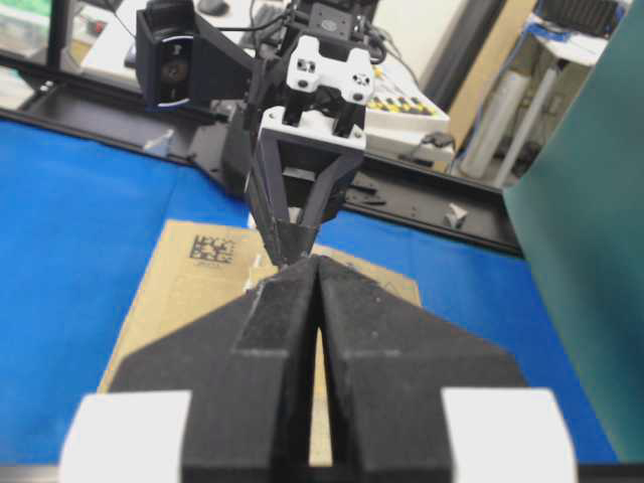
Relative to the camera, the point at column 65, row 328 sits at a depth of 53 centimetres.
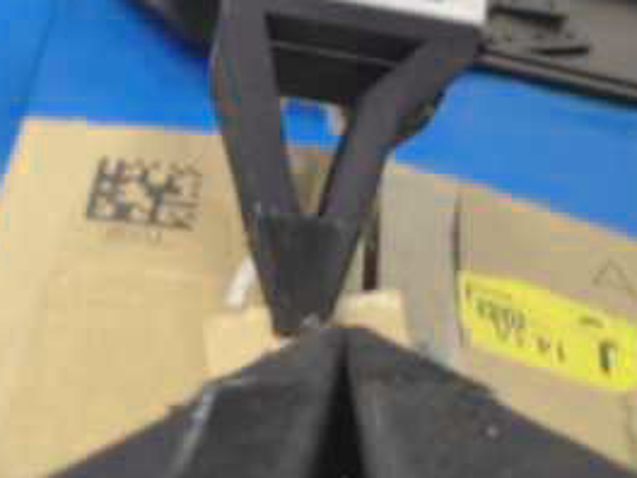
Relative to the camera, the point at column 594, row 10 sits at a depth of 88 centimetres.
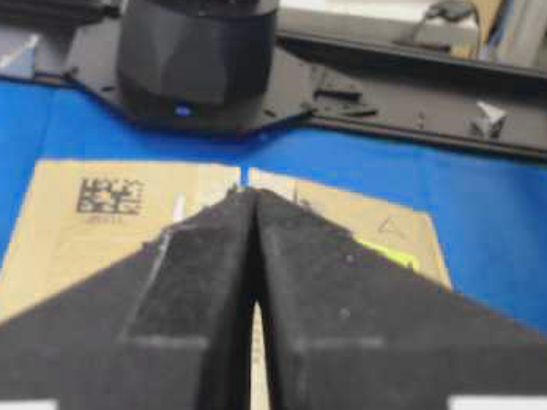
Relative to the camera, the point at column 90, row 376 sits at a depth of 9 centimetres.
